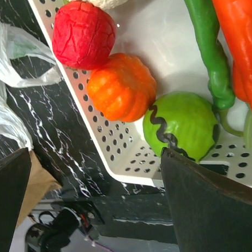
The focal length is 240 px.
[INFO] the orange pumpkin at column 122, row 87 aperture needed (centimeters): 7.7
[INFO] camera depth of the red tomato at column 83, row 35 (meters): 0.219
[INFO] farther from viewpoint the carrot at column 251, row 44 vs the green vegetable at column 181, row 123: green vegetable
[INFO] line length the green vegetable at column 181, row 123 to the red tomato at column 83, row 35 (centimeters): 12.6
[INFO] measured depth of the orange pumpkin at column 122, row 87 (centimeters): 25.0
